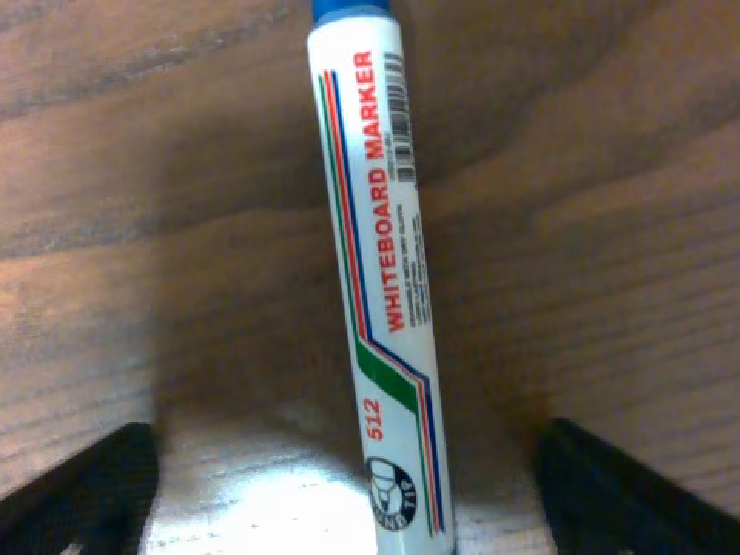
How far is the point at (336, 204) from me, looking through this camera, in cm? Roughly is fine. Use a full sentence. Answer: The distance from the camera to the point at (336, 204) is 8 centimetres.
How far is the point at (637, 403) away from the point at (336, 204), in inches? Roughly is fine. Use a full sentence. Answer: The distance of the point at (637, 403) from the point at (336, 204) is about 3 inches.
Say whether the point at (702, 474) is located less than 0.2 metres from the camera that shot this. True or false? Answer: True.
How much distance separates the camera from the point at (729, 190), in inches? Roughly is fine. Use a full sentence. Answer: From where the picture was taken, the point at (729, 190) is about 4 inches away.
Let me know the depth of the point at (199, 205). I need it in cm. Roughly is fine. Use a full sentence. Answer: In camera coordinates, the point at (199, 205) has a depth of 10 centimetres.
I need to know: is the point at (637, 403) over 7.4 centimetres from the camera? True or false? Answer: True.
